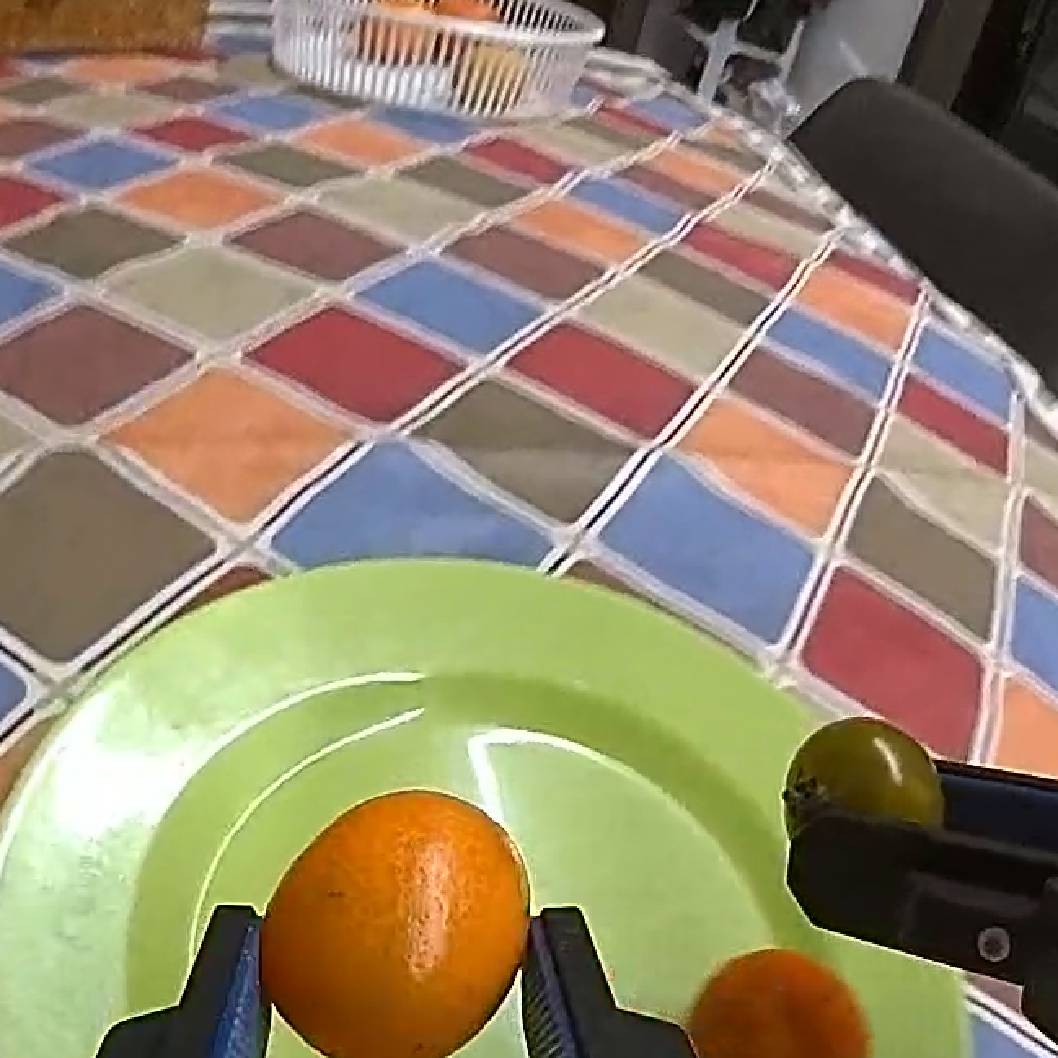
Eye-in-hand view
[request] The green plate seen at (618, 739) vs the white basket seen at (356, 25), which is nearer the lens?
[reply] The green plate
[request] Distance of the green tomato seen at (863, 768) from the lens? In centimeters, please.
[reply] 15 centimeters
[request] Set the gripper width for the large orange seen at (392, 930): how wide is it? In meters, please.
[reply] 0.03 meters
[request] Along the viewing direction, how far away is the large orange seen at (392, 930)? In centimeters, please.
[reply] 10 centimeters
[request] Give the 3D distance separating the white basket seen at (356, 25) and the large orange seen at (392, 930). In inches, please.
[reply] 27 inches
